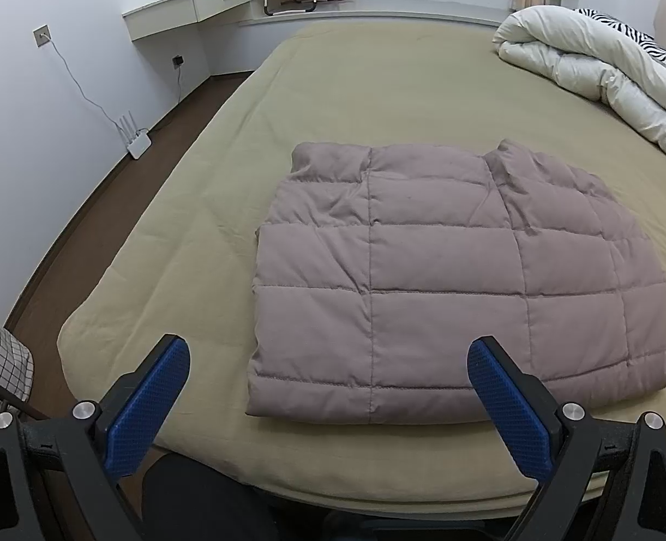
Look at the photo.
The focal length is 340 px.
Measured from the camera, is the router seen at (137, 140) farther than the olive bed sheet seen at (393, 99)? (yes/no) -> Yes.
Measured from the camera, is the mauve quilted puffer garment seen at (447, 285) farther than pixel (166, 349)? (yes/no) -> Yes.
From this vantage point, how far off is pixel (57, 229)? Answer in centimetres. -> Roughly 109.3 centimetres from the viewpoint.
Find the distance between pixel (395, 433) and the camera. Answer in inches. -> About 9.0 inches.
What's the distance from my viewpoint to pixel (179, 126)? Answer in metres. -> It's roughly 1.650 metres from the lens.
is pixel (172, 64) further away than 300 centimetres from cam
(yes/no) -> No.
